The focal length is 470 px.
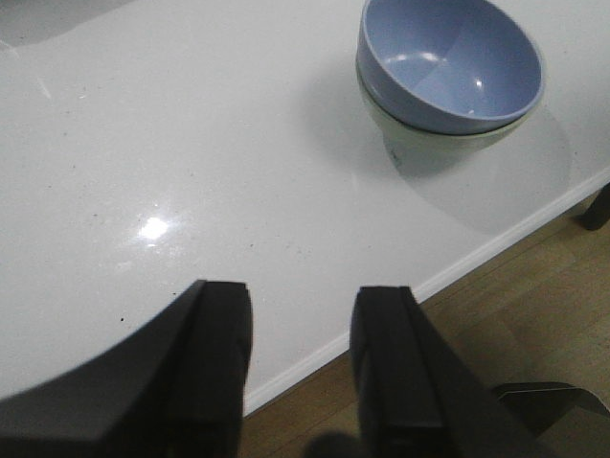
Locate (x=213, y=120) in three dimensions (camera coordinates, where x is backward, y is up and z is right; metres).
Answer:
(-0.393, 0.092, -0.077)

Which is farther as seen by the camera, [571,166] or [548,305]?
[548,305]

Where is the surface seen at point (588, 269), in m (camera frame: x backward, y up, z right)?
(-1.103, -0.094, 0.658)

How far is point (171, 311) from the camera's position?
0.319 ft

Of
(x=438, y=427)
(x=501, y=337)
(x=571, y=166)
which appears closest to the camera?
(x=438, y=427)

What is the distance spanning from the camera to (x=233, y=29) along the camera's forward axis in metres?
0.439

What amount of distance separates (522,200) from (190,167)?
25.5cm

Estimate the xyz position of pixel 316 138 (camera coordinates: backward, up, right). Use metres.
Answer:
(-0.379, 0.074, 0.009)

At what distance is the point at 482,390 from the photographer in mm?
80

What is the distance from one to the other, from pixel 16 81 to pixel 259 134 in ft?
0.775

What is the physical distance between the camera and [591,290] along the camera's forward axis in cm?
108.3

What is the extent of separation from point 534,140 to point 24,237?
398 millimetres

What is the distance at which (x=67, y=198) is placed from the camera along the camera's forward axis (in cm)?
36.9

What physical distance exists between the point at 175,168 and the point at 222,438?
32.3 cm

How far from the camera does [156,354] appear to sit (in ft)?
0.267

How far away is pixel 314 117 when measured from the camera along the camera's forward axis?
388mm

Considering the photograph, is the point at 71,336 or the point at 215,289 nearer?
the point at 215,289

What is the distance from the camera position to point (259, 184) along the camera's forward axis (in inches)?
14.32

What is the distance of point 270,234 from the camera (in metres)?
0.345

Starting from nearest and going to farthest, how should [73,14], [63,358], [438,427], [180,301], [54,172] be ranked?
[438,427] < [180,301] < [63,358] < [54,172] < [73,14]

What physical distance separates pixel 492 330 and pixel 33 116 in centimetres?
97.4

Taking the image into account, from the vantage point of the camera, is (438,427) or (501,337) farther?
(501,337)

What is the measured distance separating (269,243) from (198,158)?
97 mm
